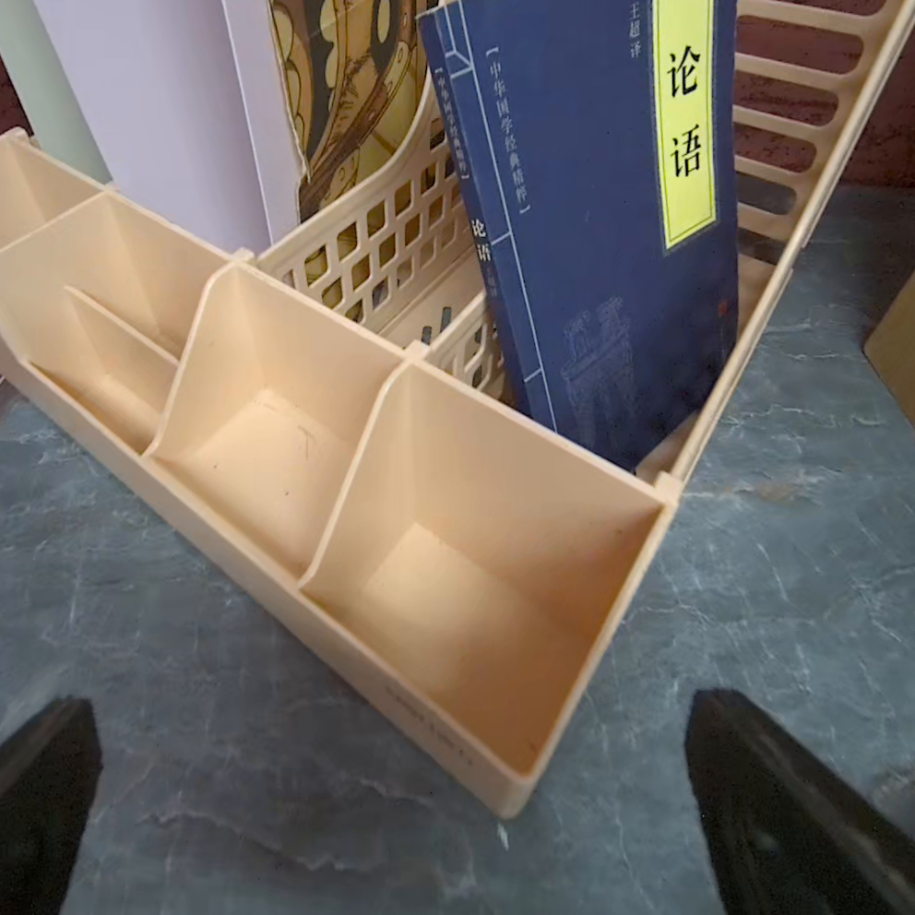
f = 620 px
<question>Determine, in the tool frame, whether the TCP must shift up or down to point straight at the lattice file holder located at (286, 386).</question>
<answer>down</answer>
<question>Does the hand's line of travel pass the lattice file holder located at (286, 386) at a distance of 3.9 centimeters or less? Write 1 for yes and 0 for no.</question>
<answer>0</answer>
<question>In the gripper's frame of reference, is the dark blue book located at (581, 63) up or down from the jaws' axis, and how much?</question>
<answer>8.0 centimeters up</answer>
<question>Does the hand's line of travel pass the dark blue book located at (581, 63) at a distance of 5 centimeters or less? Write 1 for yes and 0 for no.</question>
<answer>0</answer>
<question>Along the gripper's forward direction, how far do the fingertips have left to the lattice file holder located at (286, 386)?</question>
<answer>about 16.3 centimeters</answer>
